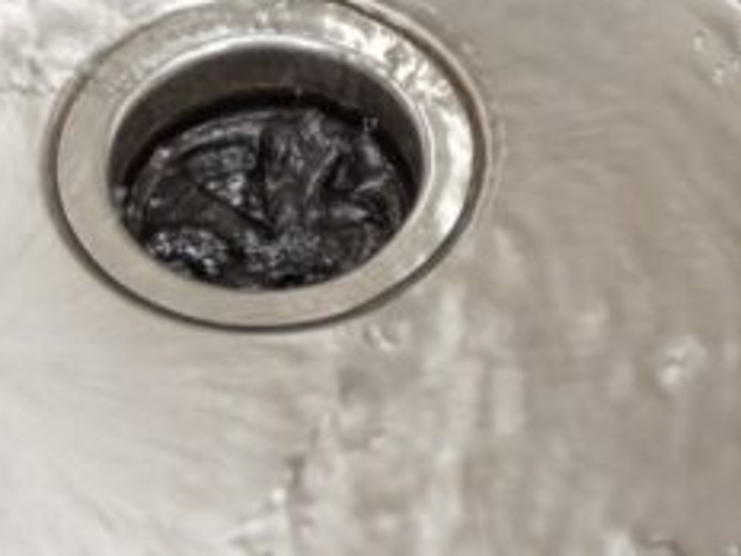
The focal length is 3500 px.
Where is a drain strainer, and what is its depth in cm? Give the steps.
Pixel: (266, 158)
Edge pixels: (55, 180), (477, 135)
Size in pixels = √((477 − 55)² + (180 − 135)²) = 424 px
Real size ≈ 11.2 cm
Distance from the camera = focal length × real size ÷ size in pixels = 3500 × 11.2 ÷ 424 = 92.5 cm
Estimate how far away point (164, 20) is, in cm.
93.9
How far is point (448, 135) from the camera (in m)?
0.918
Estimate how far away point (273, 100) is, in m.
0.942
